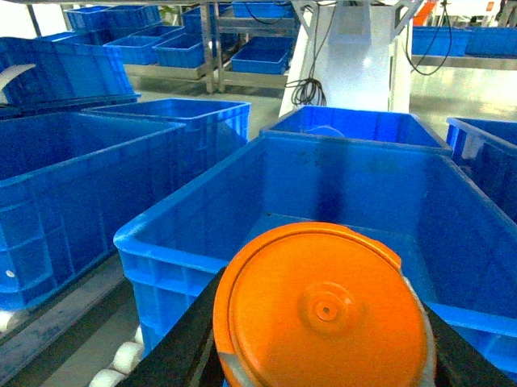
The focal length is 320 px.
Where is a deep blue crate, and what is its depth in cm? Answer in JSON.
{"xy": [401, 131], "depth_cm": 96.0}
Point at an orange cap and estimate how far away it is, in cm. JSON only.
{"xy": [317, 308], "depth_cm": 6.4}
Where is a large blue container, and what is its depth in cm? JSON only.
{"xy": [483, 145], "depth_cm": 69.2}
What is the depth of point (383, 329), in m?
0.06
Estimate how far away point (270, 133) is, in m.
0.62
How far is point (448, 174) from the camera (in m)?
0.48
